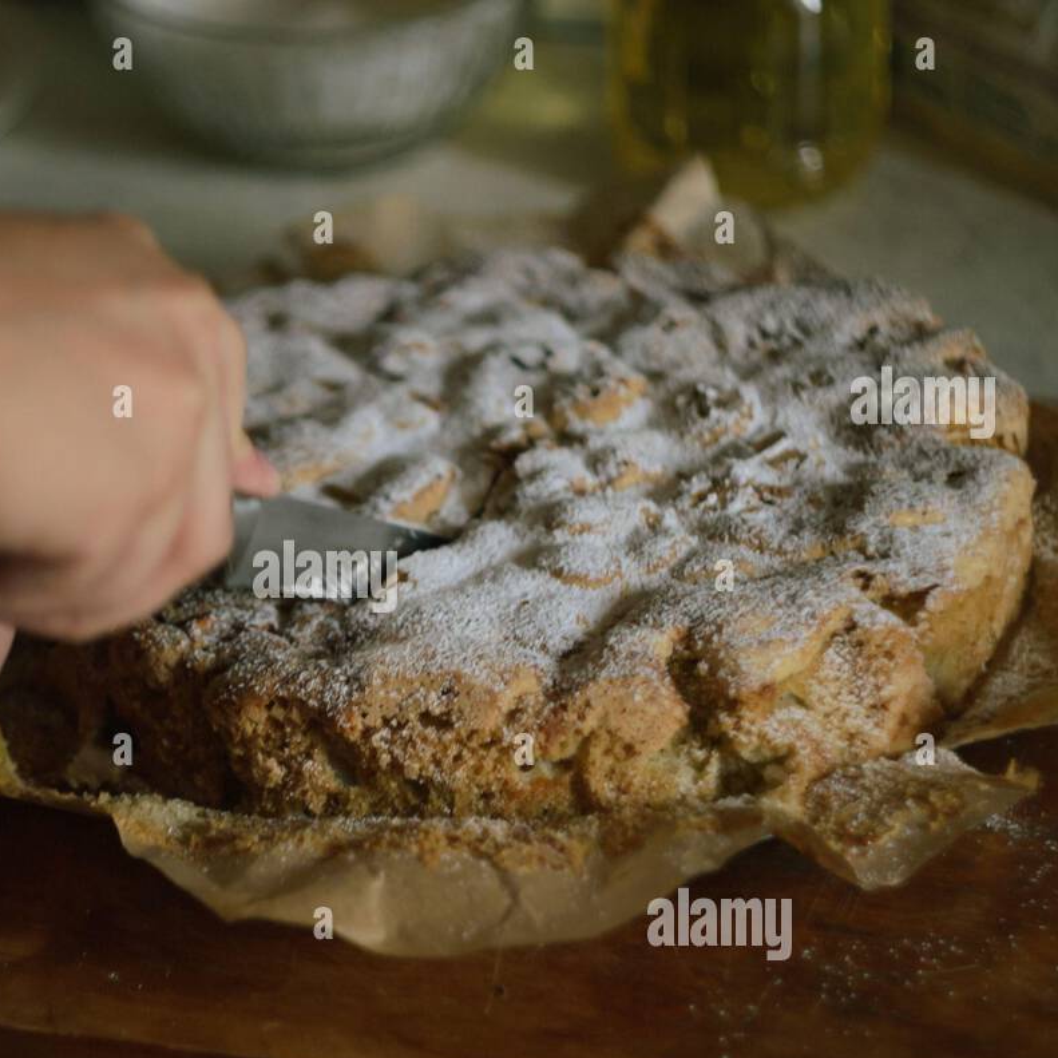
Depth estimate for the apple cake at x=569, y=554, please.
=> Somewhere near 59.8 centimeters.
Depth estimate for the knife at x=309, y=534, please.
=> Somewhere near 60.3 centimeters.
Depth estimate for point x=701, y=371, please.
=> Somewhere near 65.2 centimeters.
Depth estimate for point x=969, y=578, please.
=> Somewhere near 59.3 centimeters.
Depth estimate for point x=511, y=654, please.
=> Somewhere near 57.4 centimeters.
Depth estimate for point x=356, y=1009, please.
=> Somewhere near 54.5 centimeters.
